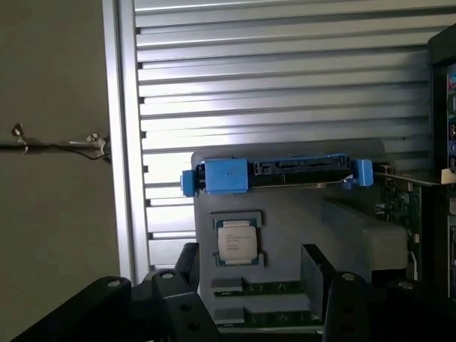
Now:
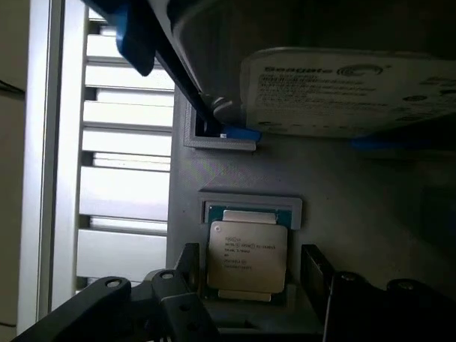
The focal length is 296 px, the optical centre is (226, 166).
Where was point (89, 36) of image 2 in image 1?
[142, 138]
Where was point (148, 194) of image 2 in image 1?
[183, 217]
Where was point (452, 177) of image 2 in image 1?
[335, 192]
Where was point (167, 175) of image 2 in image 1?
[192, 206]
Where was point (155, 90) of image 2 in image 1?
[181, 163]
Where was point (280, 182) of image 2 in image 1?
[250, 204]
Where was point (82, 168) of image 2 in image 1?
[147, 208]
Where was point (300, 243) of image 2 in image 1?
[264, 233]
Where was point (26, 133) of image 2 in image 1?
[115, 193]
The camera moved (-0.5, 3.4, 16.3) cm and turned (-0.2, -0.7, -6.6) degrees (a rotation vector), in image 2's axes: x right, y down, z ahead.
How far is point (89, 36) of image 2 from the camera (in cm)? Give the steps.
Match in image 1: (142, 138)
Lens distortion: small
Without the rotation = (142, 138) rotated by (0.2, 0.7, 6.6) degrees = (150, 128)
Disparity in y = 128 - 36 = 92 px
Pixels from centre = 128 - 166 = -38 px
Depth = (focal length * move down - pixels from centre * move ahead) / disparity = (296 * 3.4 - (-38) * 16.3) / 92 = (1006.4 - (-619.4)) / 92 = 1625.8 / 92 = 17.7 cm
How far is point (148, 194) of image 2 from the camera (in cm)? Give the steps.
Match in image 1: (183, 217)
Lens distortion: small
Without the rotation = (183, 217) rotated by (0.2, 0.7, 6.6) degrees = (181, 211)
Disparity in x = 181 - 148 = 33 px
Pixels from centre = 181 - 226 = -45 px
Depth = (focal length * move right - pixels from centre * move ahead) / disparity = (296 * (-0.5) - (-45) * 16.3) / 33 = (-148 - (-733.5)) / 33 = 585.5 / 33 = 17.7 cm
